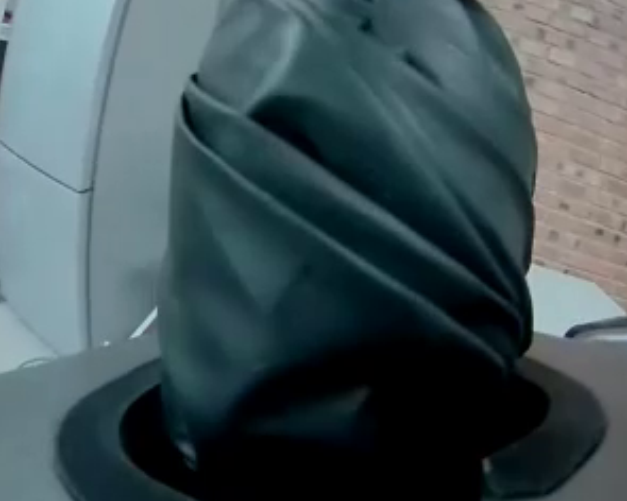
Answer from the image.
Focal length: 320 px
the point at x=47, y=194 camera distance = 0.75 metres
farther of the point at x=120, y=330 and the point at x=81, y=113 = The point at x=120, y=330
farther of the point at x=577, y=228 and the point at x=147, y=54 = The point at x=577, y=228
